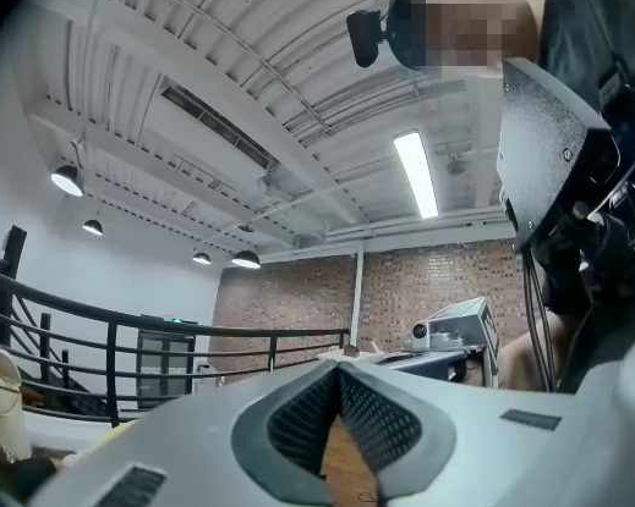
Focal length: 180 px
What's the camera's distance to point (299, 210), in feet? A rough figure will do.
15ft
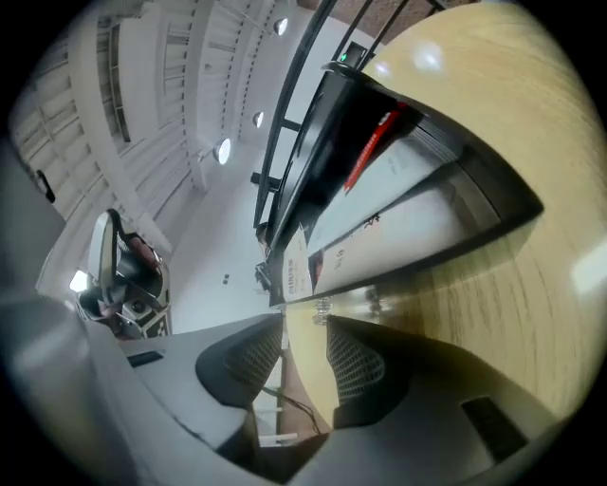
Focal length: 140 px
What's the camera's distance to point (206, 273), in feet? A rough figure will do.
12ft
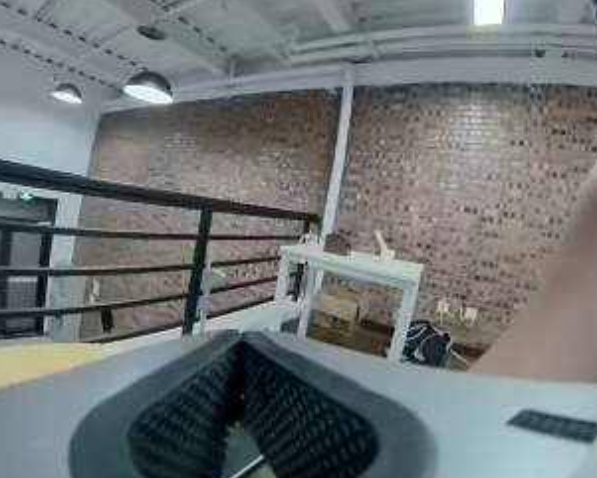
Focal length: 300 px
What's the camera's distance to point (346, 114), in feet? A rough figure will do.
14ft
